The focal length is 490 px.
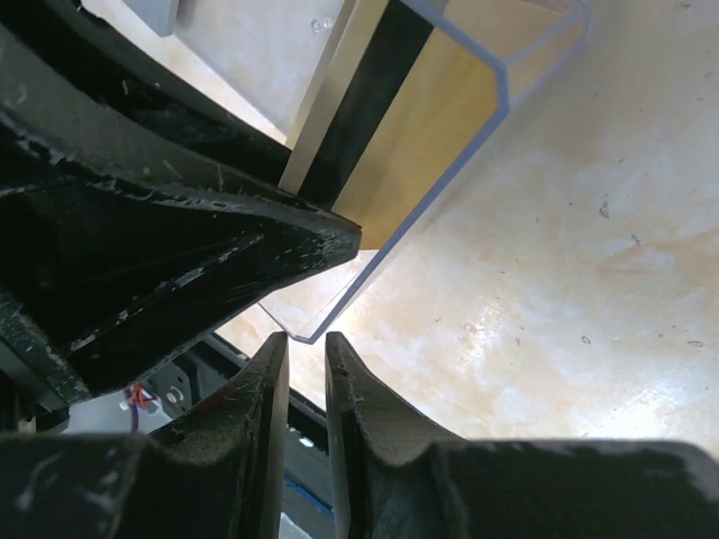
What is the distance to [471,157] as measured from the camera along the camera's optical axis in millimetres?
152

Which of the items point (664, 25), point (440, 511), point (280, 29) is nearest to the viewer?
point (440, 511)

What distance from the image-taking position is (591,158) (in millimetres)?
135

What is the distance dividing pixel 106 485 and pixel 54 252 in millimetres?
73

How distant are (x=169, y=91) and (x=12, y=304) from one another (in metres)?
0.053

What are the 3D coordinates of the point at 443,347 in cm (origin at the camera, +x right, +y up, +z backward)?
(3.3, -3.2, -20.0)

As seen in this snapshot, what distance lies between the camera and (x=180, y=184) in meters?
0.083

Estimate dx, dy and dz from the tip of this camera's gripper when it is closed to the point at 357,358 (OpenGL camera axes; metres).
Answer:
(0.015, 0.000, 0.031)

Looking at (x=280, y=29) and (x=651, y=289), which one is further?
(x=280, y=29)

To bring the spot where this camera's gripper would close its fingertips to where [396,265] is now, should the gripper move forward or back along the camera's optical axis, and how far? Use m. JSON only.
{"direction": "forward", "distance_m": 0.044}

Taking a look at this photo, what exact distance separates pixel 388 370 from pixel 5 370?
164mm

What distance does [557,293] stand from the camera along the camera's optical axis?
16.0 cm

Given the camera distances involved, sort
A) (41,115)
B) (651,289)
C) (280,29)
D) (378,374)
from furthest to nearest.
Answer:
1. (378,374)
2. (280,29)
3. (651,289)
4. (41,115)

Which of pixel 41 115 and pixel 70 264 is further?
pixel 70 264

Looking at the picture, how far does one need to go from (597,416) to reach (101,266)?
6.55 inches

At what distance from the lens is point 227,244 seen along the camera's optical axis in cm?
10.7

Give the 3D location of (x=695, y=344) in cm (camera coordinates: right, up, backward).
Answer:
(9.5, -2.1, -14.5)

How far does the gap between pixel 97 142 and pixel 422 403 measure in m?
0.189

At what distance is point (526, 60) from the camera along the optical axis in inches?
5.12

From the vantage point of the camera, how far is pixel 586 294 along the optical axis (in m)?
0.155

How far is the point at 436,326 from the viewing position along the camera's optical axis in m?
0.197

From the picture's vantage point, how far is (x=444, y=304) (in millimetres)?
189

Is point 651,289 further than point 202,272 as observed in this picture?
Yes

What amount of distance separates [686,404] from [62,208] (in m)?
0.177

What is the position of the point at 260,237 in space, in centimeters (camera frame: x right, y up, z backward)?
(-2.3, 0.7, -11.1)

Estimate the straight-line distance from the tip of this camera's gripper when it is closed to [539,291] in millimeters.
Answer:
77

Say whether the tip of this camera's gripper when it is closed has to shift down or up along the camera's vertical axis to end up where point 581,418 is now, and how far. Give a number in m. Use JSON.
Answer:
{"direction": "down", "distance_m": 0.032}
